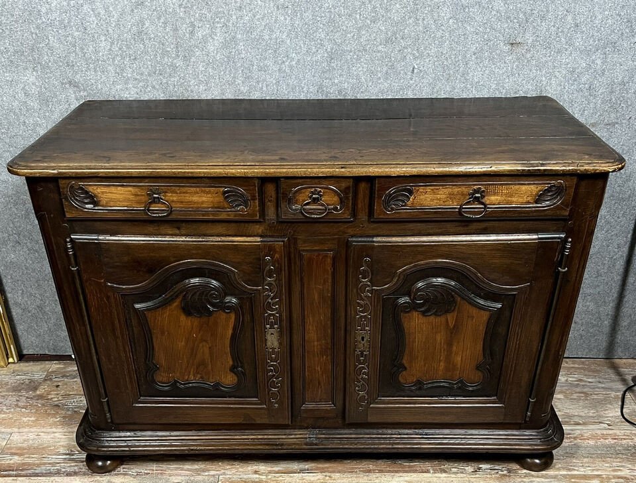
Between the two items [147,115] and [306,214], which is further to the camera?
[147,115]

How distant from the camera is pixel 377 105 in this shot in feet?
4.41

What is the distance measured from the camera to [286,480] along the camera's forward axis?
53.9 inches

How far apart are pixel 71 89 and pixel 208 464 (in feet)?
3.13

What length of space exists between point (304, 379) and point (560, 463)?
662mm

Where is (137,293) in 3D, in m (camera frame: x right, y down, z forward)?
(-0.36, 0.10, 1.17)

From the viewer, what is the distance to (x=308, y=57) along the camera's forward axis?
1380 mm

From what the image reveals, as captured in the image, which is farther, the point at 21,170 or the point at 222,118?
the point at 222,118

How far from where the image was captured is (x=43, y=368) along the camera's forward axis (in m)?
1.71

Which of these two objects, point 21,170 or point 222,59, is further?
point 222,59

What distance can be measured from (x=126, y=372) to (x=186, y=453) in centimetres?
26

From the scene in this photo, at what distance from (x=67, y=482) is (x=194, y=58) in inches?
40.4

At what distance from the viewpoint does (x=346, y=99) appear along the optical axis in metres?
1.41

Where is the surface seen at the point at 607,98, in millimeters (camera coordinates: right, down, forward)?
(693, -342, 1409)

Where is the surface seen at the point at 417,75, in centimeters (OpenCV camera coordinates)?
(23, -39, 139)

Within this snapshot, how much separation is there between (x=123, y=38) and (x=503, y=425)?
124 centimetres

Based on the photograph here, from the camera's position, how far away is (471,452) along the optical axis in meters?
1.37

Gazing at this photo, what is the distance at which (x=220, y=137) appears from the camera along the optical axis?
1142 mm

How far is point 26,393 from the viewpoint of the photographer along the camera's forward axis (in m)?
1.62

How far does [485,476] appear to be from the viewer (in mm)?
1377

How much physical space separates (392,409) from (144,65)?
975 mm
